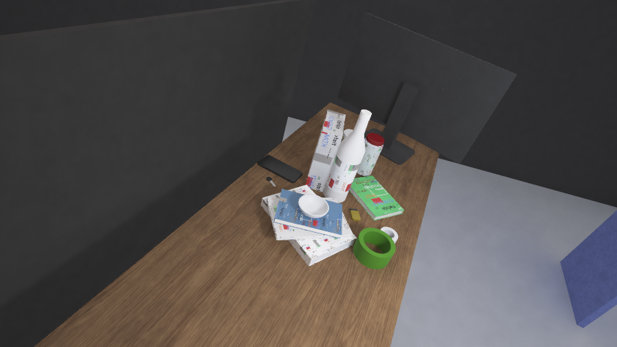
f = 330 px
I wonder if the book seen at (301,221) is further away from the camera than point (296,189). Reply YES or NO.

NO

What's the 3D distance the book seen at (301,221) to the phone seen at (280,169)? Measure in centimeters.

27.8 cm

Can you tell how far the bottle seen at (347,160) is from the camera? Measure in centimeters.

95.5 cm

